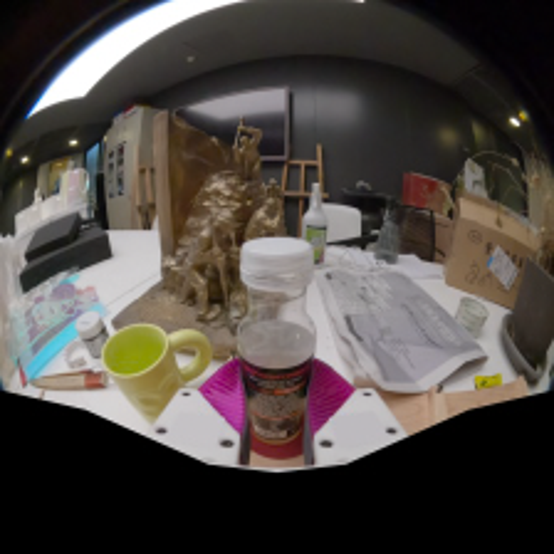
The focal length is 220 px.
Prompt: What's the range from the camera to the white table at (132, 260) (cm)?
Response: 63.4 cm

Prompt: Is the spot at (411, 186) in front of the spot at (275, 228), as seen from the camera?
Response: Nope

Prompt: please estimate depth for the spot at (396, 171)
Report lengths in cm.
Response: 172.9 cm

